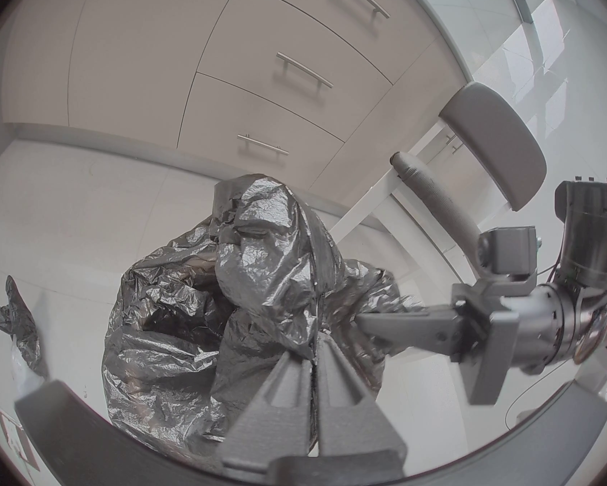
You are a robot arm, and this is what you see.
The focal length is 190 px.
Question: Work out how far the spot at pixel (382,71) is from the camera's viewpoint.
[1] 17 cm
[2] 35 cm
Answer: 2

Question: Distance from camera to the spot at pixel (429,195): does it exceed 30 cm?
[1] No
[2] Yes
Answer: 1

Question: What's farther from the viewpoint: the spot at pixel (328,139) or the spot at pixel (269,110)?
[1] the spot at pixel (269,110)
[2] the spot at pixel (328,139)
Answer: 2

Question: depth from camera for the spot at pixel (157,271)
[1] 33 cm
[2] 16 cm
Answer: 2

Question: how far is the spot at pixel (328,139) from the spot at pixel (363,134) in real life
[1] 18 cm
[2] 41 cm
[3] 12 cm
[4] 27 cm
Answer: 3

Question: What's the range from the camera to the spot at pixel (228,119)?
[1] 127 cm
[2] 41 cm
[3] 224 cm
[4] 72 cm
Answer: 2

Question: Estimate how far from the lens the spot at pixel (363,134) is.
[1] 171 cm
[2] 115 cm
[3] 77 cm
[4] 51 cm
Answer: 4

